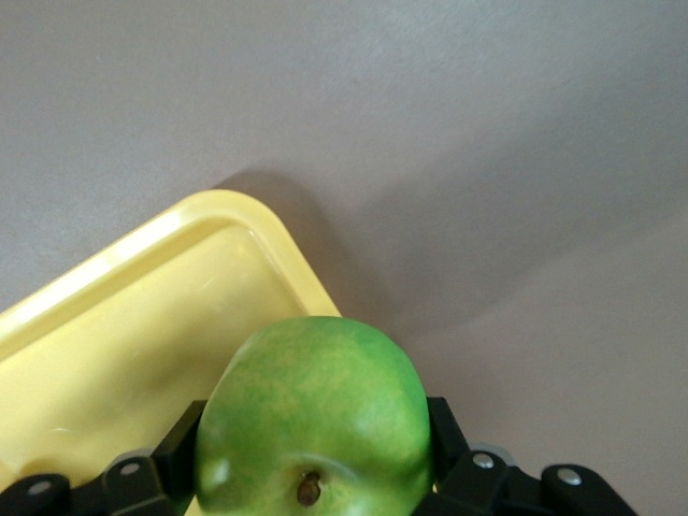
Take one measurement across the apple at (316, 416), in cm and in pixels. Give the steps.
Physical size: about 7.1 cm
Edges: (201, 416), (429, 416)
Size in pixels = 429 - 201 = 228 px
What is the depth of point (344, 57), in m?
0.21
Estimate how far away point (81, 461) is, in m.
0.28
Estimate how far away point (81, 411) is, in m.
0.27
